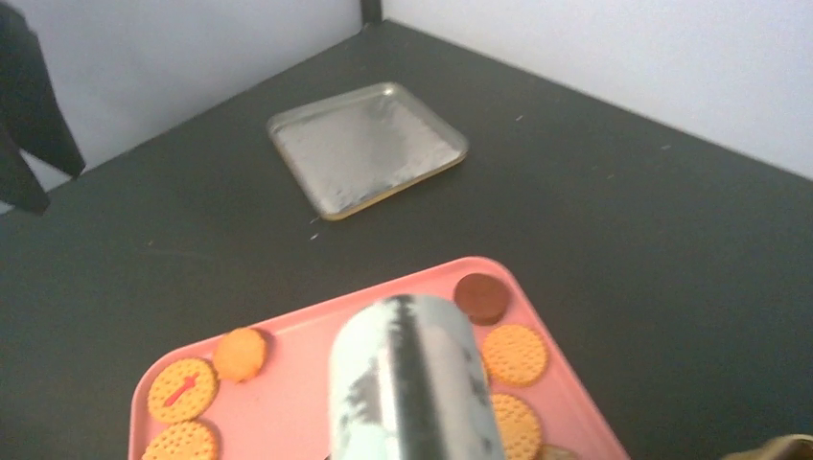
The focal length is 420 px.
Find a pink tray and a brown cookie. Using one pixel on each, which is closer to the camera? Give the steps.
Pink tray: pixel (267, 412), depth ~ 29.8 cm
Brown cookie: pixel (481, 291), depth ~ 34.1 cm
Comparison: 29.8 < 34.1
Closer: pink tray
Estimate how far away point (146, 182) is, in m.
0.47
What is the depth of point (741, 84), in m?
0.45
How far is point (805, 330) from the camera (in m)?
0.33
